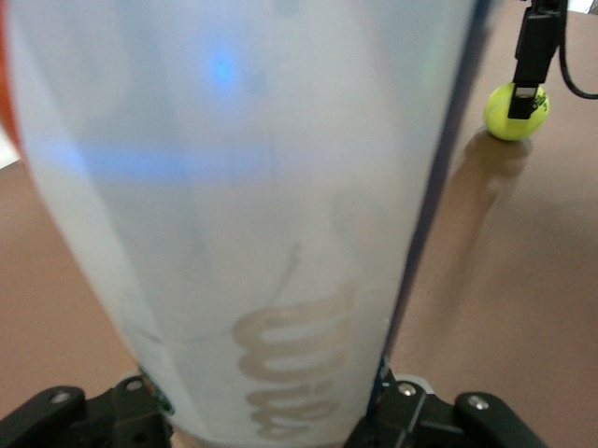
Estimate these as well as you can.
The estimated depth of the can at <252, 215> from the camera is 6.2 inches.
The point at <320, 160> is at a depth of 6.2 inches.
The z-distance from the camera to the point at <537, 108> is 15.6 inches.
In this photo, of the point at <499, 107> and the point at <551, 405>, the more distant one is the point at <499, 107>.
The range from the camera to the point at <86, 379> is 8.8 inches.
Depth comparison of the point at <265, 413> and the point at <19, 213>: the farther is the point at <19, 213>.
